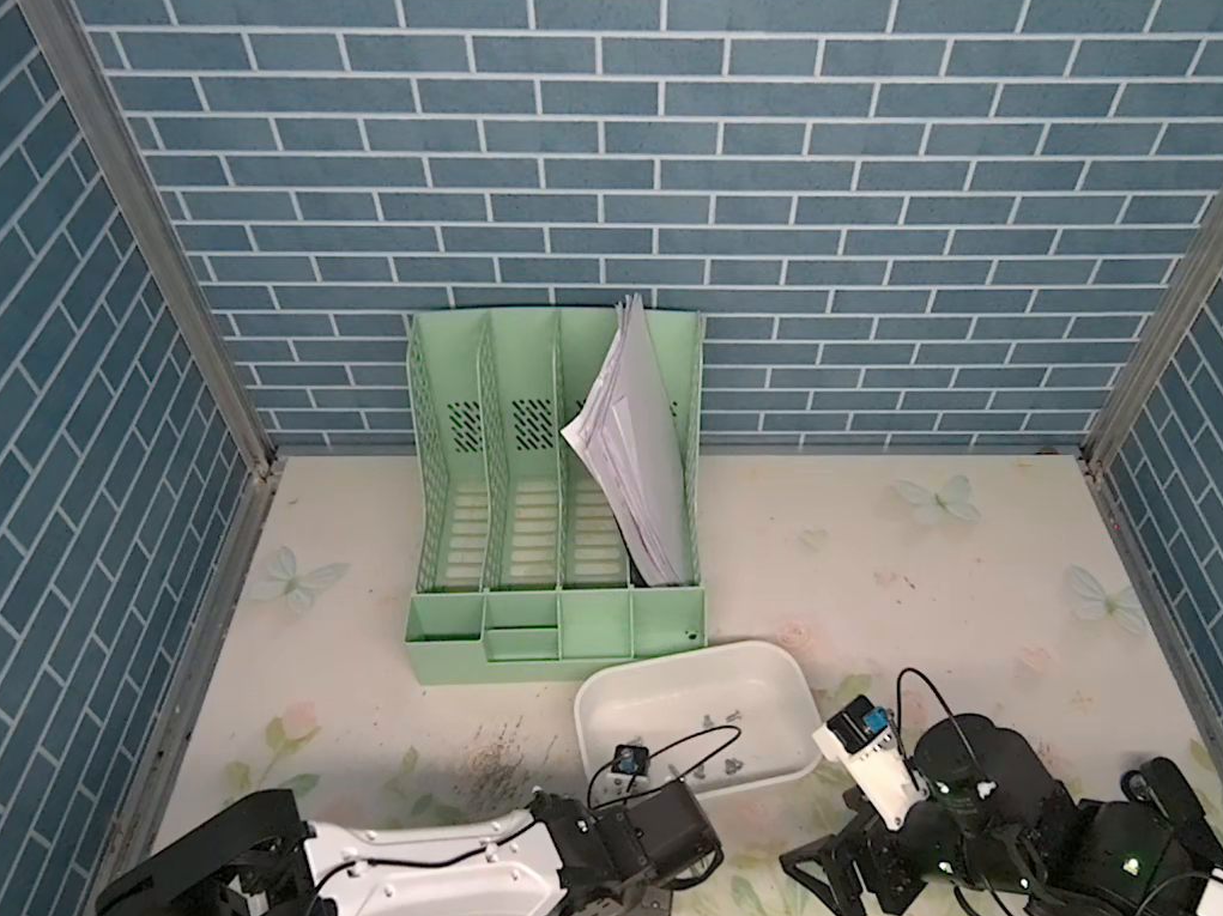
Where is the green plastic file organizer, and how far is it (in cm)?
(520, 565), 110.4 cm
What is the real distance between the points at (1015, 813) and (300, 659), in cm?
78.2
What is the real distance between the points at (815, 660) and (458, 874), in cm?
59.2
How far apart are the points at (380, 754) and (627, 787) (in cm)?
31.3
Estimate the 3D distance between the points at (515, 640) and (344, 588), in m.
0.26
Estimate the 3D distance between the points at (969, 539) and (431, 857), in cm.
85.8
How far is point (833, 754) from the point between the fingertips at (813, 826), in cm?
10.4
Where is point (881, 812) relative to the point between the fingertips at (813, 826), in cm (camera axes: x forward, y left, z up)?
-9.2, -3.2, 4.2
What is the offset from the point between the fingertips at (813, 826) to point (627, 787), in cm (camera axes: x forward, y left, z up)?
3.8, 15.8, 2.2
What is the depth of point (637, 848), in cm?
65.1
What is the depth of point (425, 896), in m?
0.50
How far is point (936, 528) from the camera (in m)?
1.16
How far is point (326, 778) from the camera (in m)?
0.92
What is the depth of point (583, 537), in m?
1.13
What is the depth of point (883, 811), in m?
0.65
